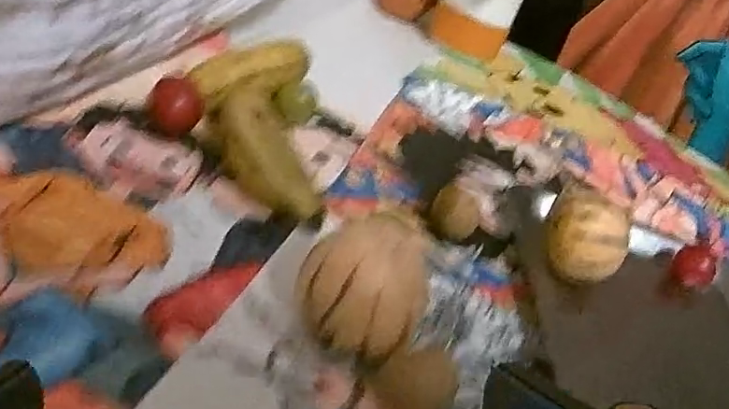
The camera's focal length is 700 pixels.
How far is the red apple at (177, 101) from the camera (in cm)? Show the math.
True span ≈ 3.2 cm
Edge pixels: (159, 131), (191, 80)
Span in the image = sqrt((191 - 159)^2 + (131 - 80)^2) = 60 px
Distance = focal length * true span / span in the image = 700 * 3.2 / 60 = 37.3 cm
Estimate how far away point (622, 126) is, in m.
0.660
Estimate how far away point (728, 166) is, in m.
0.867
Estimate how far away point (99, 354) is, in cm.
22.1
